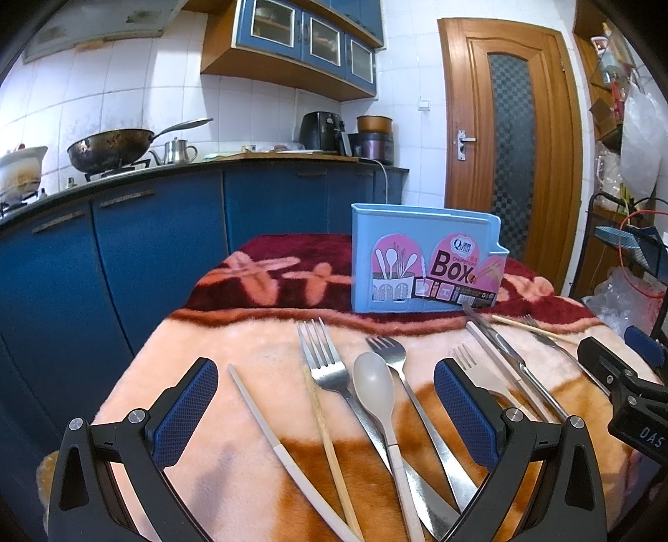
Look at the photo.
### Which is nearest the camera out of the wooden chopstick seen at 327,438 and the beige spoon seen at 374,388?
wooden chopstick

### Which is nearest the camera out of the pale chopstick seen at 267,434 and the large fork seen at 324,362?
pale chopstick

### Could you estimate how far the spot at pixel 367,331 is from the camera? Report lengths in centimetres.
23.5

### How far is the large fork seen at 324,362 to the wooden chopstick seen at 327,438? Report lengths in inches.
2.7

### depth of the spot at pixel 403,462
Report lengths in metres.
0.115

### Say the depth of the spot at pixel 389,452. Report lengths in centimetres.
11.6

